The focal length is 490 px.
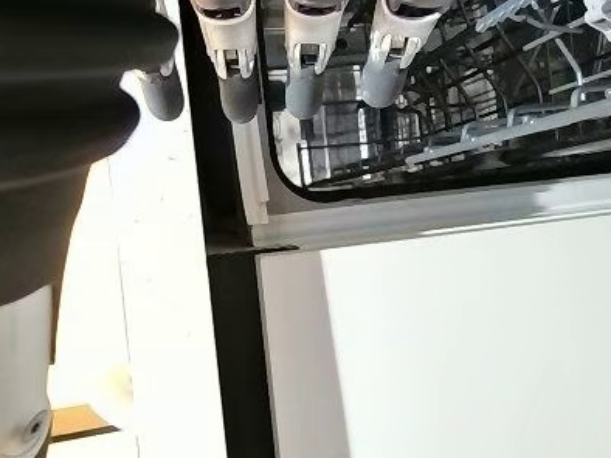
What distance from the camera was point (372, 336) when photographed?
24.5 centimetres

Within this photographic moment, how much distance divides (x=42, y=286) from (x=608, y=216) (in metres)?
0.306

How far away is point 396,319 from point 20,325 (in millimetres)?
201

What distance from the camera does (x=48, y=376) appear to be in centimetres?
9.7

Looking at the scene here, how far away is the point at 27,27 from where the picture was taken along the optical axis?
4.8cm

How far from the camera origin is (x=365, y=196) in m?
0.317

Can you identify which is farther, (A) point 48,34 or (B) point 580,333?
(B) point 580,333

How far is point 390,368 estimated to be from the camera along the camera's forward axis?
0.808 feet

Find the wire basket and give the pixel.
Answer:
[568, 36]

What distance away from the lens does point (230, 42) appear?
0.145 m

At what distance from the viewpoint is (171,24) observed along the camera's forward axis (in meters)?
0.069

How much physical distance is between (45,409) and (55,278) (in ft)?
0.150

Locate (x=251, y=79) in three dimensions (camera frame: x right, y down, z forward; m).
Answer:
(-0.018, -0.050, 0.164)

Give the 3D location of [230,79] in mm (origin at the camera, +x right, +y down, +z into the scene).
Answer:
(-25, -49, 160)

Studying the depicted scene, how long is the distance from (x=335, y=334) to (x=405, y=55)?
0.444ft

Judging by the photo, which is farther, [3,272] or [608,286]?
[608,286]

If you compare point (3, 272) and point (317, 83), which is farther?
point (317, 83)

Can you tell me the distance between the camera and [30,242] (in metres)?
0.064
